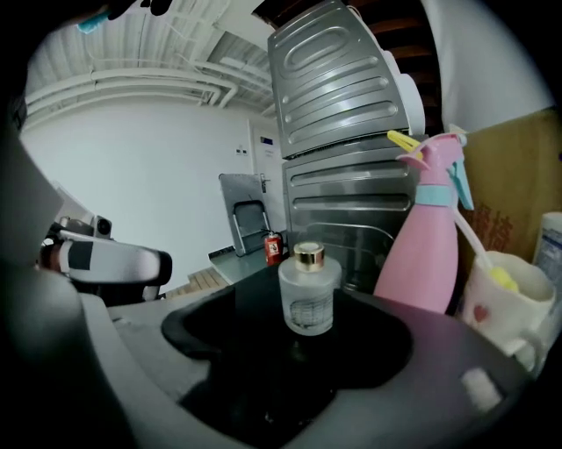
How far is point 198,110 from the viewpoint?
133.2 centimetres

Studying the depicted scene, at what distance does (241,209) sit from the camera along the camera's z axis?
1758 mm

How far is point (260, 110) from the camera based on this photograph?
79.58 inches

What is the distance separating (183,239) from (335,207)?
177.4 cm

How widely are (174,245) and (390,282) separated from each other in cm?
193.4

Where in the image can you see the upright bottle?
[309, 294]

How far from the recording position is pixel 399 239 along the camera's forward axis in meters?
0.10

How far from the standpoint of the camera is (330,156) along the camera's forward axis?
1.324 ft

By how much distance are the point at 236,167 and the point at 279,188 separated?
0.91 meters

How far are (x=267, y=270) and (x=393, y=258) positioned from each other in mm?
243

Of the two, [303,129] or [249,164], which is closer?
[303,129]

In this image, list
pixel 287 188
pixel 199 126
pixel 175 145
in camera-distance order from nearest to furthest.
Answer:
pixel 287 188, pixel 175 145, pixel 199 126

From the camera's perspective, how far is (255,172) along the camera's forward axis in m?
2.10

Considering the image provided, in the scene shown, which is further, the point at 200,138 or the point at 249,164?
the point at 249,164

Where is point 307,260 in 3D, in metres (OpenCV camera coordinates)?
(0.026, 0.037, 0.129)

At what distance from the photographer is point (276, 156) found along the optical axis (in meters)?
2.38

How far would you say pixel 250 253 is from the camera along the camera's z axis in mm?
1747

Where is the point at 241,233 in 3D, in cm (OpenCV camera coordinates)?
(-54.0, 13.8, 173.0)
